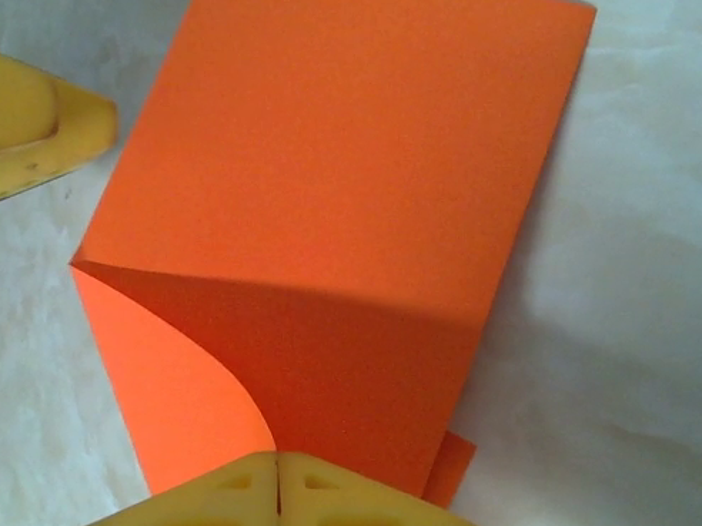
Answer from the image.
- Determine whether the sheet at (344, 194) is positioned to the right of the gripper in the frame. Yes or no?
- Yes
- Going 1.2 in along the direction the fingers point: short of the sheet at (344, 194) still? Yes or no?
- Yes
